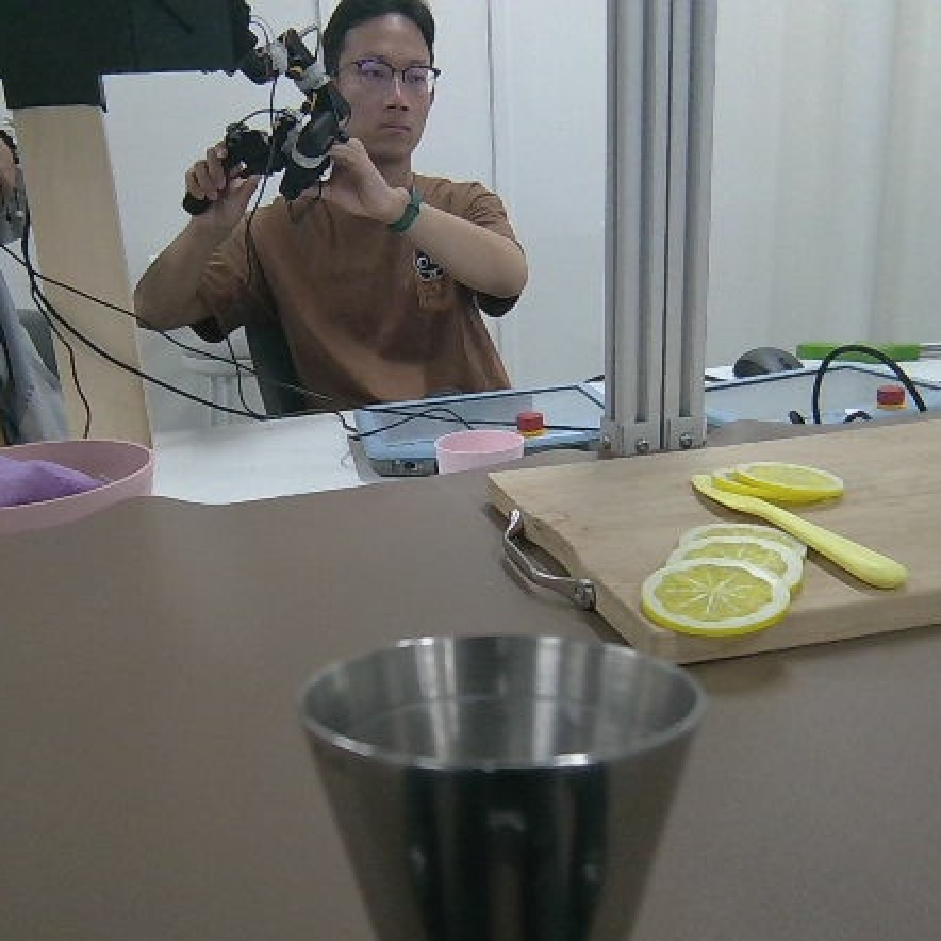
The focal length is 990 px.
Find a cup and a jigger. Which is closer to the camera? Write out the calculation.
Cup: at (467, 448), depth ≈ 85.0 cm
Jigger: at (499, 771), depth ≈ 14.8 cm
Comparison: 14.8 < 85.0
Answer: jigger
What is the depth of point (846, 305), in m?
2.585
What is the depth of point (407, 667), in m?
0.227
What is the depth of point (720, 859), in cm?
29.0
